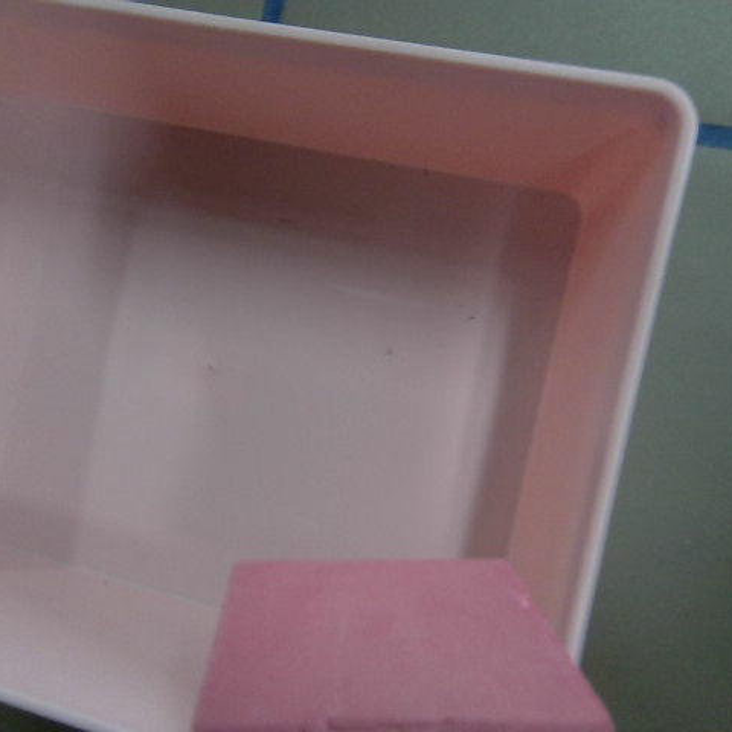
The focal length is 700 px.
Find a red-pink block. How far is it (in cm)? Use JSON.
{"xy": [328, 647], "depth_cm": 12.4}
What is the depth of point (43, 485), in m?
0.362
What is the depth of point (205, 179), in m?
0.350
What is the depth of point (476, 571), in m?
0.146
